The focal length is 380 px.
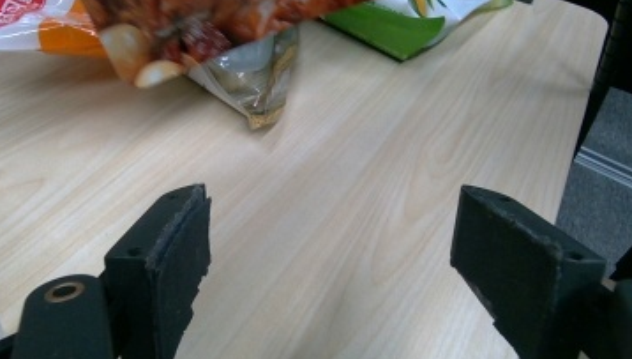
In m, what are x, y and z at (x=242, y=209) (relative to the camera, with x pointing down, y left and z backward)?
(0.016, 0.038, -0.198)

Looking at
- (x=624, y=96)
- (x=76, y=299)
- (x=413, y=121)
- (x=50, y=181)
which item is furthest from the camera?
(x=624, y=96)

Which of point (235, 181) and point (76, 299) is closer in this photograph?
point (76, 299)

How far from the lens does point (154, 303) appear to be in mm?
67

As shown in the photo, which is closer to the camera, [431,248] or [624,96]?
[431,248]

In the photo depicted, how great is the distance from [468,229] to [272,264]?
4.17 inches

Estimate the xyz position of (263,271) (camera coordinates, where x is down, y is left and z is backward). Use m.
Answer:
(0.043, 0.025, -0.178)

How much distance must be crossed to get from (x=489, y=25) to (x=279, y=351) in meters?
0.336

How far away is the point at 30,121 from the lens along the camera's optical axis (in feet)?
0.708

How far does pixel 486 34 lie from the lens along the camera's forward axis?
1.126 ft

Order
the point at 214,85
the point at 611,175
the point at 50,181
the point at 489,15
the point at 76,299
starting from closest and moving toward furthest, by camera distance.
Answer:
the point at 76,299 → the point at 50,181 → the point at 214,85 → the point at 489,15 → the point at 611,175

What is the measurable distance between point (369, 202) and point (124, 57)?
143 mm

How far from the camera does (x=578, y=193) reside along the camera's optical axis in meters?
1.116

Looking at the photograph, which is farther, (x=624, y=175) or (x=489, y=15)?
(x=624, y=175)

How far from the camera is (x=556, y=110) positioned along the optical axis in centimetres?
28.6

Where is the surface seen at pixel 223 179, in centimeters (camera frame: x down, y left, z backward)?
(0.0, 5.1, -20.8)

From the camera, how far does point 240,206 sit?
199 millimetres

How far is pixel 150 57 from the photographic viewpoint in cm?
18.2

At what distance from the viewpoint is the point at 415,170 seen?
231mm

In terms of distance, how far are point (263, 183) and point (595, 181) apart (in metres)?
1.270

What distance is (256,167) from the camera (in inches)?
8.54

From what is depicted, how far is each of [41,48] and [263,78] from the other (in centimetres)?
11.9

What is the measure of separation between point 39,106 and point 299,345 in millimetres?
207
